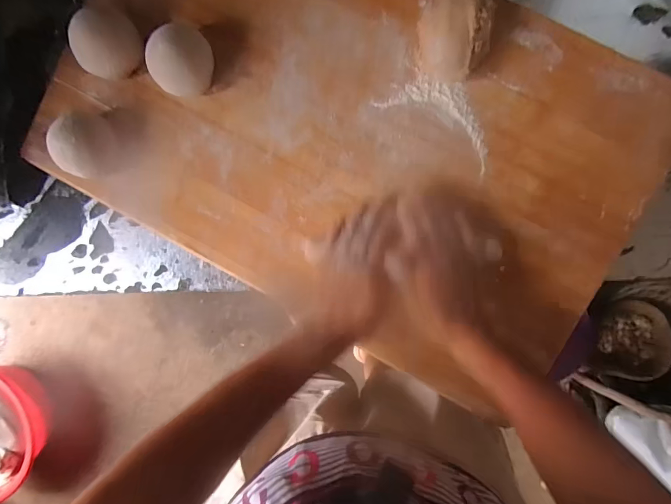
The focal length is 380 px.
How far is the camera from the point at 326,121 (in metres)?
0.43

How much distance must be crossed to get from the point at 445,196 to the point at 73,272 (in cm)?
48.1

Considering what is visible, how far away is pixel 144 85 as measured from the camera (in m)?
0.46

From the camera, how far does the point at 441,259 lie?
14.84 inches

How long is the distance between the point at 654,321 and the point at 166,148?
130.3 cm

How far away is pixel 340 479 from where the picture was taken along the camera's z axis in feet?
1.11

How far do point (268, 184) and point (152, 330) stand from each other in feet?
3.63

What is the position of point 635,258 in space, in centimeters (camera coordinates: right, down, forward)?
(33.3, 0.7, 42.6)

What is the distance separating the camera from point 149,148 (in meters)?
0.46

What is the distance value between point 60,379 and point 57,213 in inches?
47.13

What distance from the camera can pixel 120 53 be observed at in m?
0.44

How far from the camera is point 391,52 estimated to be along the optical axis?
1.395 ft

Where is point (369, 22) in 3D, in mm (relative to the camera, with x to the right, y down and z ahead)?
(38, -254, 426)

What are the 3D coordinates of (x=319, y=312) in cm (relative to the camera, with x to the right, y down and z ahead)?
(-1.5, 5.9, 37.9)

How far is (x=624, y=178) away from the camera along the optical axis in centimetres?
40.6

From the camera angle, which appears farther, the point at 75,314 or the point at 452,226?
the point at 75,314

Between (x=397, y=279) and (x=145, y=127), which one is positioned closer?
(x=397, y=279)

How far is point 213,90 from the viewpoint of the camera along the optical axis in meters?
0.45

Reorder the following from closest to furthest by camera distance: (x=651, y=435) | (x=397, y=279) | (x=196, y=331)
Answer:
1. (x=397, y=279)
2. (x=651, y=435)
3. (x=196, y=331)

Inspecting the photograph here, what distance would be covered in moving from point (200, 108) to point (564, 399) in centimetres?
48.0

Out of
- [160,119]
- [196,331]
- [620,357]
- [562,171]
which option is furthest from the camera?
[196,331]

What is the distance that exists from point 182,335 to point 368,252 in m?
1.12

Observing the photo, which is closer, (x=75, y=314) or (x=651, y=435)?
(x=651, y=435)
